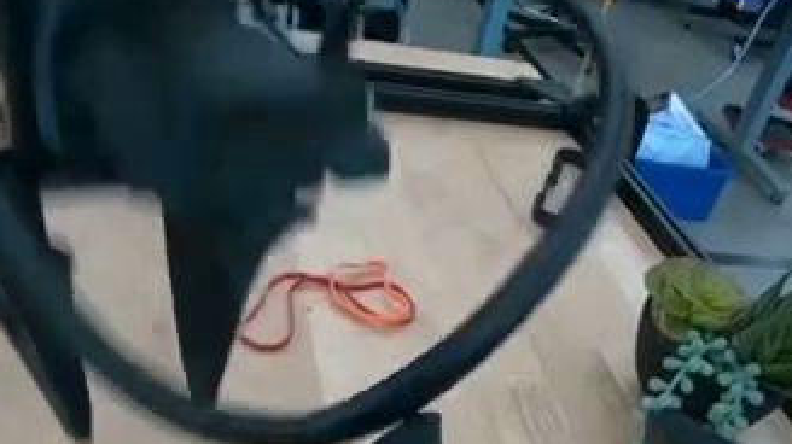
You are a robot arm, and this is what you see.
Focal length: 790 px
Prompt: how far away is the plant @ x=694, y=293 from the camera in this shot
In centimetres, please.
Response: Approx. 45.0 centimetres

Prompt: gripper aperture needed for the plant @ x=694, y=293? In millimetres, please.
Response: Approx. 52 millimetres

